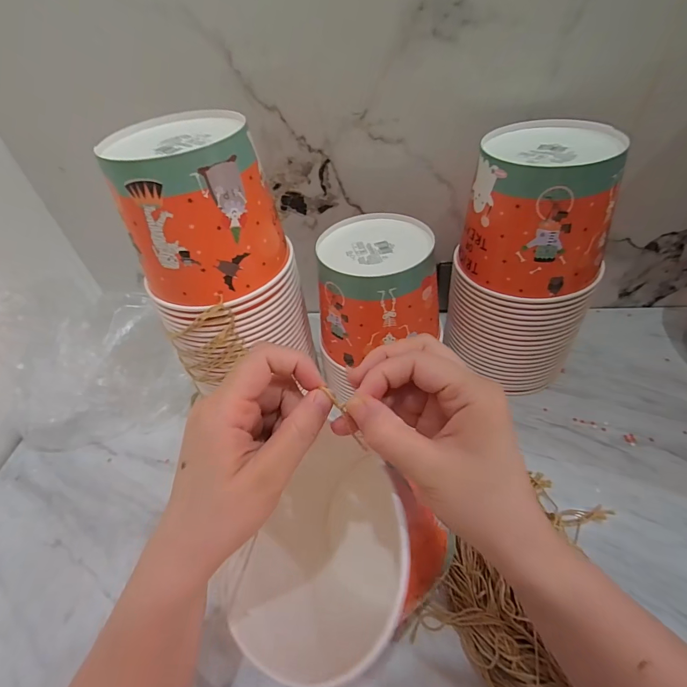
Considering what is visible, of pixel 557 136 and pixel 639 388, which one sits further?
pixel 639 388

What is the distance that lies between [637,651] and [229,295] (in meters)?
0.379

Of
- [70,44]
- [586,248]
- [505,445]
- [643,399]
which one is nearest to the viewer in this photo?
[505,445]

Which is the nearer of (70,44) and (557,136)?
(557,136)

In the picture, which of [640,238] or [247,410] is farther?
[640,238]

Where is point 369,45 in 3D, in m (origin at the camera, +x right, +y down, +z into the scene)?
(0.028, -0.324, 0.425)

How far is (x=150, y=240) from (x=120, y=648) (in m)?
0.293

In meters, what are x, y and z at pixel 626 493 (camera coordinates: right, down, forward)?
(0.300, 0.159, 0.414)

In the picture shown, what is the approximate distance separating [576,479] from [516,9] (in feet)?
1.618

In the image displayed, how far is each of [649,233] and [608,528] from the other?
397mm

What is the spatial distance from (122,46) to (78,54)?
2.12 inches

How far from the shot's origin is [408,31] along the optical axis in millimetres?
413

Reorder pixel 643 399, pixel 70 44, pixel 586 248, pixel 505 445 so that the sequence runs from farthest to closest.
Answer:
pixel 643 399
pixel 70 44
pixel 586 248
pixel 505 445

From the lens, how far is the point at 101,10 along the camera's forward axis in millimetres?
418

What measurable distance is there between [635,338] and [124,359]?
69.4 cm

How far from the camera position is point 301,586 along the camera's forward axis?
1.079 feet

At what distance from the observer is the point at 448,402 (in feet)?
0.700

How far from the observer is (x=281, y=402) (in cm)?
23.5

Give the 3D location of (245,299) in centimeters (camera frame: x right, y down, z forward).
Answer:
(-9.7, -4.3, 38.6)

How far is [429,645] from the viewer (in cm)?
34.8

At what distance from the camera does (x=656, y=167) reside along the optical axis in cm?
49.2

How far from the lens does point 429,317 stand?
44.8 cm

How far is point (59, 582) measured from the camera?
16.34 inches
